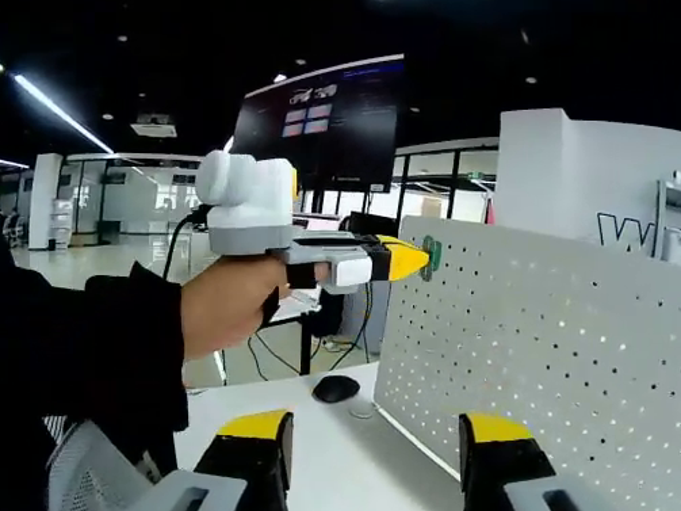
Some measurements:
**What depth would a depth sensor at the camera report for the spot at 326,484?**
11.9 in.

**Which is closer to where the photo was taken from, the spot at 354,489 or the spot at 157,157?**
The spot at 354,489.

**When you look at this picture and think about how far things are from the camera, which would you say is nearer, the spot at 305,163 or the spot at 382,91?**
The spot at 382,91.

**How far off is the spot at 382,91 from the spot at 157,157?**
255.2 in.

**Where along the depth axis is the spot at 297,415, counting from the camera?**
18.1 in.

